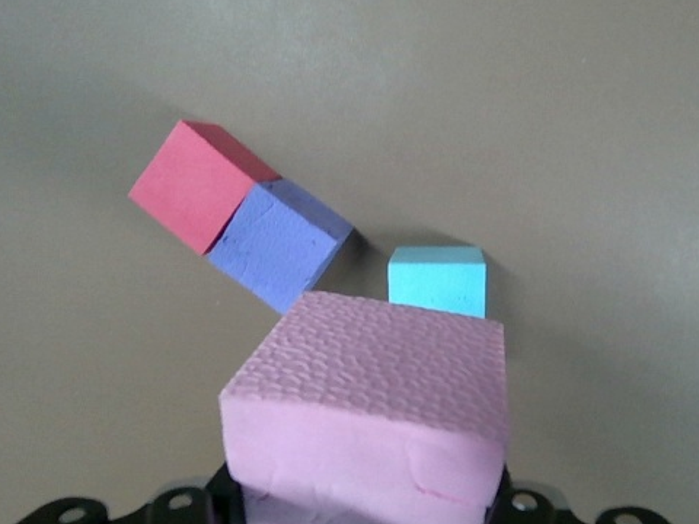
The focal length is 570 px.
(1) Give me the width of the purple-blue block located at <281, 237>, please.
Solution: To fit around the purple-blue block located at <281, 237>, the fingers should spread 0.065 meters.
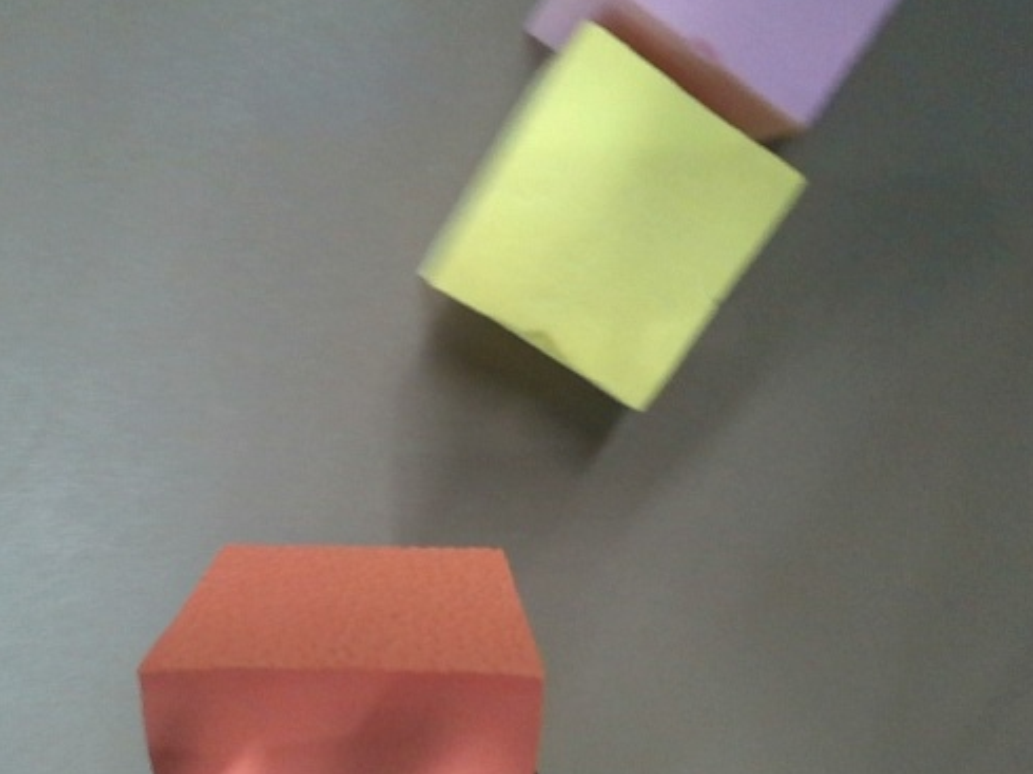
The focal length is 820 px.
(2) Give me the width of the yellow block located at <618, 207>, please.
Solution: To fit around the yellow block located at <618, 207>, the fingers should spread 0.062 meters.
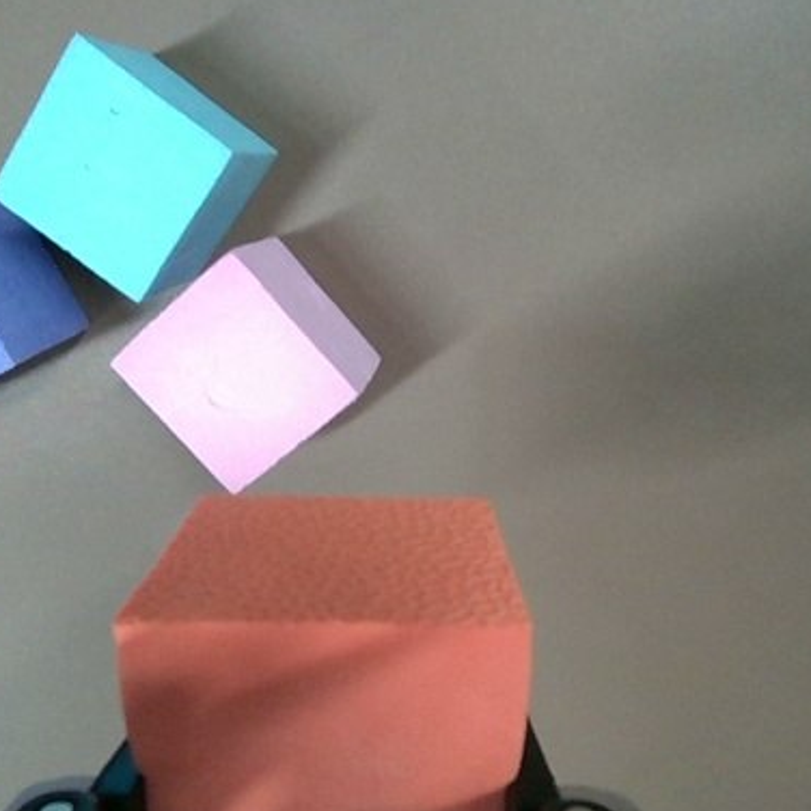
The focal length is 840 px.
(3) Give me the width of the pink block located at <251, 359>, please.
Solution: To fit around the pink block located at <251, 359>, the fingers should spread 0.075 meters.
